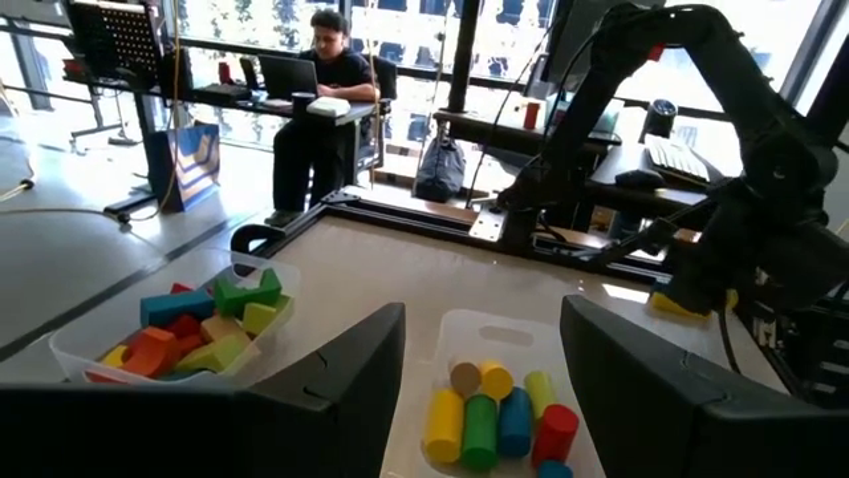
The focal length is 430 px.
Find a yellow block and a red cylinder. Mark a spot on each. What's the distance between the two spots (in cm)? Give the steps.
Yellow block: at (443, 429), depth ≈ 37.0 cm
Red cylinder: at (559, 424), depth ≈ 35.0 cm
Offset across the image ≈ 9.5 cm
Depth offset = 37.0 − 35.0 = 2.0 cm
Straight-line distance = √(offset across the image² + depth offset²) = √(9.5² + 2.0²) = 9.7 cm
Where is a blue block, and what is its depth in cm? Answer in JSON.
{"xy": [163, 307], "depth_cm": 41.2}
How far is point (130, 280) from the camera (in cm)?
206.2
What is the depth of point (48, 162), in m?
3.231
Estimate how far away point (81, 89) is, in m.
3.536
